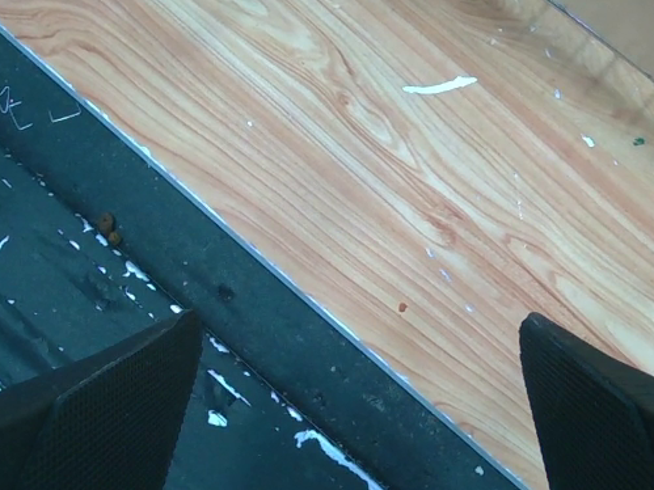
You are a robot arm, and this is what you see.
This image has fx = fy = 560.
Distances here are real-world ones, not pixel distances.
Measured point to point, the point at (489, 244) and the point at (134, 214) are 0.148 m apart.
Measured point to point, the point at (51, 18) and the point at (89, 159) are 0.060 m apart.
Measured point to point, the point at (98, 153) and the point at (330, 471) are 0.162 m apart.
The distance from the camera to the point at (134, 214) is 0.241 m.
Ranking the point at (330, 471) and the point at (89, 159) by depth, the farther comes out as the point at (89, 159).
